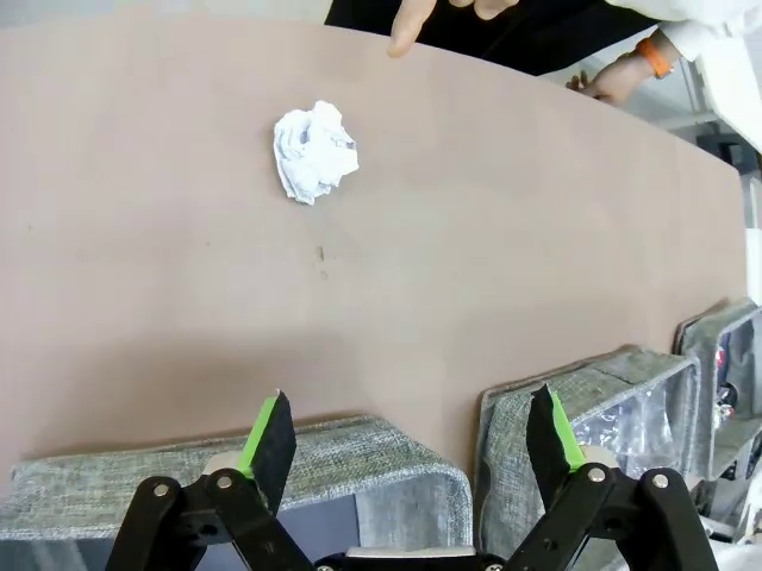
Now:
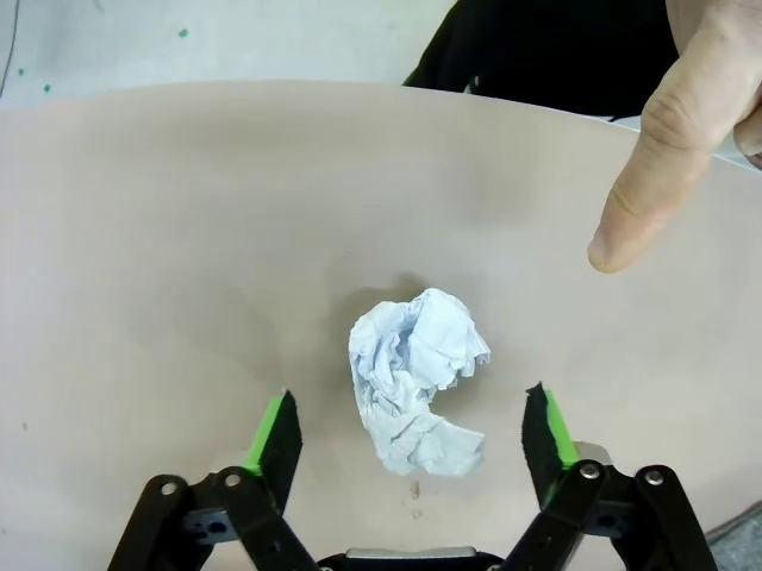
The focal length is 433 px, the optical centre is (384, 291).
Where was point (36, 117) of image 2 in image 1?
[86, 30]
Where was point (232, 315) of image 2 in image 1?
[205, 132]
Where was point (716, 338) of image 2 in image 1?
[517, 175]
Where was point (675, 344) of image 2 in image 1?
[483, 172]
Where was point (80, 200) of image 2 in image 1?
[115, 73]
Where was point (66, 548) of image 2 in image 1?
[40, 360]
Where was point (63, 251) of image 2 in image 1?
[99, 100]
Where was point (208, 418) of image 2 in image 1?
[184, 198]
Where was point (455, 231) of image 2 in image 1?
[327, 92]
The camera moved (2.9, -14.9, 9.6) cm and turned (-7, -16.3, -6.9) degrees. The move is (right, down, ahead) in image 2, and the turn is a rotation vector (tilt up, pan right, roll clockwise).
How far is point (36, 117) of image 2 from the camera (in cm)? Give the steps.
In image 1: (86, 30)
Lens distortion: too large to triangulate
Depth ~ 12.6 cm
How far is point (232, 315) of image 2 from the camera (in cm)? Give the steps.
In image 1: (205, 132)
Lens distortion: too large to triangulate
Depth ~ 15.5 cm
